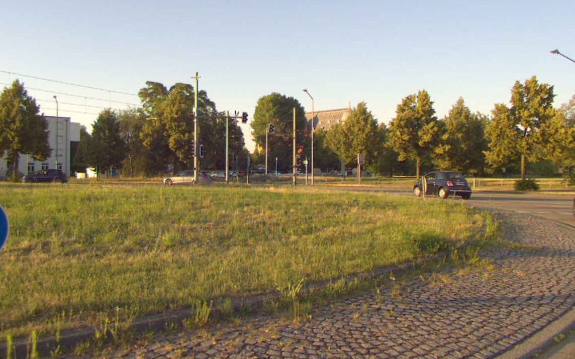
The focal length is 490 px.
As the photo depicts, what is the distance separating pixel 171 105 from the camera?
59718 mm

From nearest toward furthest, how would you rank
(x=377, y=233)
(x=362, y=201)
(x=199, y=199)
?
(x=377, y=233) → (x=199, y=199) → (x=362, y=201)

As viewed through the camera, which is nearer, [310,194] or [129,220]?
[129,220]

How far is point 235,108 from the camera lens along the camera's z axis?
44.0 meters

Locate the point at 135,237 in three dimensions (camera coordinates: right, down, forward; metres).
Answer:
(-2.35, 0.87, 7.47)

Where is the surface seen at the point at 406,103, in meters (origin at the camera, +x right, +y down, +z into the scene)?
(12.05, -7.52, 52.38)

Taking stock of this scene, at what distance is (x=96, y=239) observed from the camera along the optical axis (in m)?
7.21

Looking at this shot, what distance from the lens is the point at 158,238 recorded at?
24.1 ft

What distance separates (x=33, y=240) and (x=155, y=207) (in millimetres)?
4413

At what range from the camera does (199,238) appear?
25.9 ft

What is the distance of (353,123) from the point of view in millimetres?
63105

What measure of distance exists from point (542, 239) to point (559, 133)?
3672cm

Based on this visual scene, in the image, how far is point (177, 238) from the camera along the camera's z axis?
25.6 ft

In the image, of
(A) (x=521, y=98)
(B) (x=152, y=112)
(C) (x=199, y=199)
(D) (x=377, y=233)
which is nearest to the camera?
(D) (x=377, y=233)

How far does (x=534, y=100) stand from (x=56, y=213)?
42599 millimetres

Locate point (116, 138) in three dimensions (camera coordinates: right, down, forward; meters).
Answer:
(-24.72, -5.67, 69.06)

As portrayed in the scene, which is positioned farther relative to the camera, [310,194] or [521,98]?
[521,98]

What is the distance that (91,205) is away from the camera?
37.6 ft

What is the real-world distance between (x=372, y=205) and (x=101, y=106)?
209 ft

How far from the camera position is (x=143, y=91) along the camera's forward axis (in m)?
66.5

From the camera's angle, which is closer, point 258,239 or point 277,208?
point 258,239

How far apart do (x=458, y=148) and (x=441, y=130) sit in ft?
24.9

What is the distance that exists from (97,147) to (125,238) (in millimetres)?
58303
